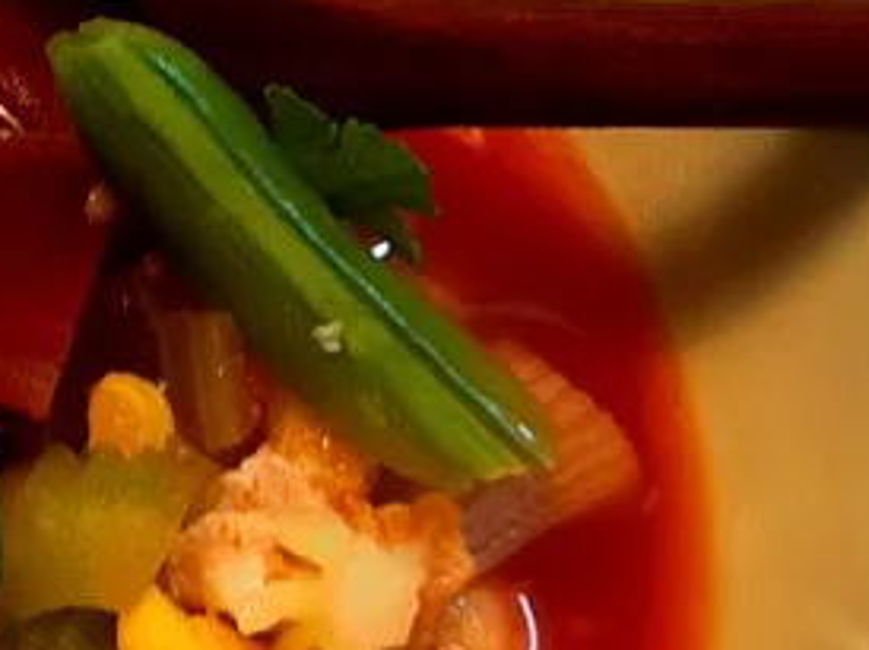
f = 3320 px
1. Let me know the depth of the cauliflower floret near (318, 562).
It's about 9.2 inches away.
